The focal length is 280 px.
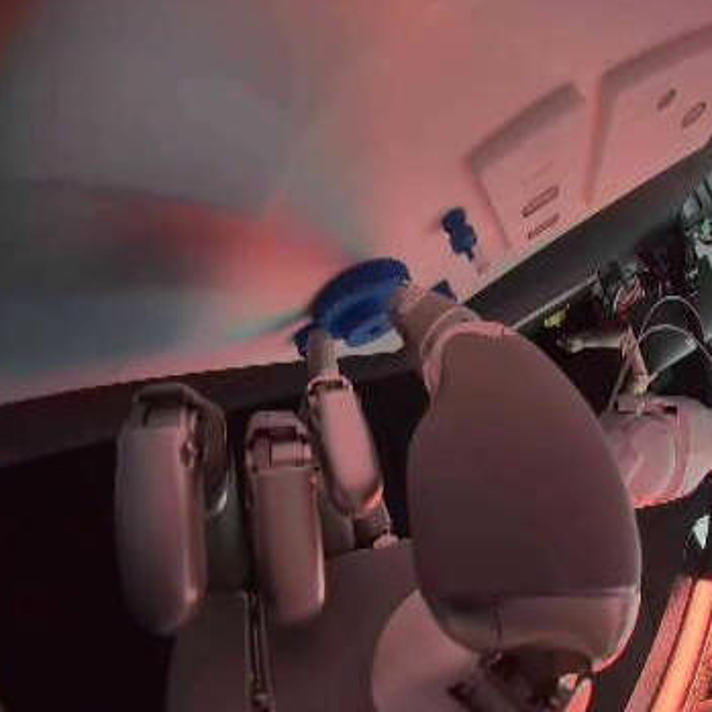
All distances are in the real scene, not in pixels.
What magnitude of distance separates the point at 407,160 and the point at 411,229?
41mm

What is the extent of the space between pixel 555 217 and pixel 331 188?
15.6 centimetres

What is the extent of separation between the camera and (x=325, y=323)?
151 millimetres

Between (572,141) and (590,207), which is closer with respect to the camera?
(572,141)

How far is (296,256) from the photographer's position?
0.370 feet

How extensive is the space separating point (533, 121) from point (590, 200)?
12.4 cm

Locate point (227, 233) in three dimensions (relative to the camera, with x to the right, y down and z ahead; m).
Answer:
(-0.043, -0.033, 0.085)

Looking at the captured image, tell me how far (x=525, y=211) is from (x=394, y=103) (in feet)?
0.342

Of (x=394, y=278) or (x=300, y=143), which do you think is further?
(x=394, y=278)

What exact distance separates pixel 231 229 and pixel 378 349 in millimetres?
215

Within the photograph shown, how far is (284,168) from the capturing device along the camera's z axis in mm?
74

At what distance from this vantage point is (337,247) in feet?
0.392

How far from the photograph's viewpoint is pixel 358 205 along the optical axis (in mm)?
100

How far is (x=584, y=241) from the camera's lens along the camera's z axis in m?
0.227

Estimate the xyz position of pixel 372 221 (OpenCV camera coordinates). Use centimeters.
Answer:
(0.6, -4.6, 11.3)

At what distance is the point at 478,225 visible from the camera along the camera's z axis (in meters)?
0.141

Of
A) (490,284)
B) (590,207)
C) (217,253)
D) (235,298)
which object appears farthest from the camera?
(490,284)

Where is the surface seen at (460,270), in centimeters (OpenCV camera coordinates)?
(7.6, -5.2, 19.1)

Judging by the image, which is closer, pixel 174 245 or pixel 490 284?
pixel 174 245

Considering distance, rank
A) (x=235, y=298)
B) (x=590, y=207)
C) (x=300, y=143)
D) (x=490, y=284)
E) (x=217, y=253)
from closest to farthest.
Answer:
1. (x=300, y=143)
2. (x=217, y=253)
3. (x=235, y=298)
4. (x=590, y=207)
5. (x=490, y=284)

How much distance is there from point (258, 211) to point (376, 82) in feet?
0.155

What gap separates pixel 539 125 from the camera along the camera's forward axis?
7.6 cm

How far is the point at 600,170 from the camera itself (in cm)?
10.7
